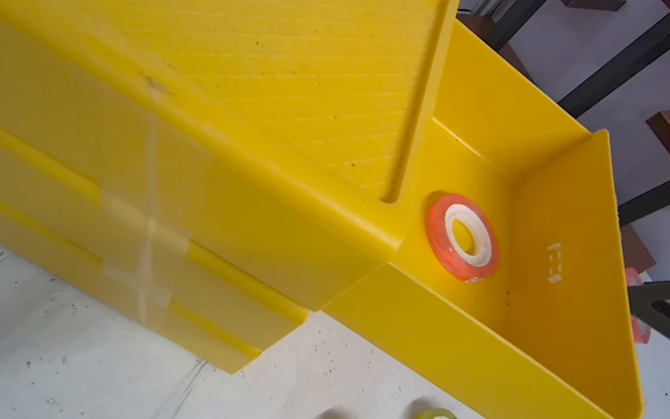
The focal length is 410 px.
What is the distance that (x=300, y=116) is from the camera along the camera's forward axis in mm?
155

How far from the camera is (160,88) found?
0.416ft

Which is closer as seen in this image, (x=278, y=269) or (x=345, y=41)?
(x=278, y=269)

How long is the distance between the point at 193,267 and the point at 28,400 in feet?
0.547

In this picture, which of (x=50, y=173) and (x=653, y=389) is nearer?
(x=50, y=173)

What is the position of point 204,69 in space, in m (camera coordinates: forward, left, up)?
(0.144, 0.047, 0.046)

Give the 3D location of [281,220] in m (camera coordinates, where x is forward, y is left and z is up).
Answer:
(0.146, 0.020, -0.004)

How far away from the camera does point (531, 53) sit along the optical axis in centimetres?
76.4

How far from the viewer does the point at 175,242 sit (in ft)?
0.590

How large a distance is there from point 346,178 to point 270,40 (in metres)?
0.064

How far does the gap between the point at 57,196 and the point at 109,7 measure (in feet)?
0.304

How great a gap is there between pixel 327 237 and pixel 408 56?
0.353 feet

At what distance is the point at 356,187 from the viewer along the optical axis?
147mm

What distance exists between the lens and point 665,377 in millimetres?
560

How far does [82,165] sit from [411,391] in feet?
1.080

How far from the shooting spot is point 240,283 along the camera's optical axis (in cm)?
18.9

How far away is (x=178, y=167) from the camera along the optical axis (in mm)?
143

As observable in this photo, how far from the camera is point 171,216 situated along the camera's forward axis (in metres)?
0.167

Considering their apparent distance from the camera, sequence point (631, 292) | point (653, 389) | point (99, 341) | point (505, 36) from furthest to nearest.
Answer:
point (505, 36)
point (653, 389)
point (631, 292)
point (99, 341)

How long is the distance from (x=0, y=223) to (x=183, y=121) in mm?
192

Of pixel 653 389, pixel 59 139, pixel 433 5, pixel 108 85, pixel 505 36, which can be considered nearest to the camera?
pixel 108 85

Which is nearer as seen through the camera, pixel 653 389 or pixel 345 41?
pixel 345 41

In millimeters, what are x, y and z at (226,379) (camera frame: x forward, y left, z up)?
(307, 85, -124)
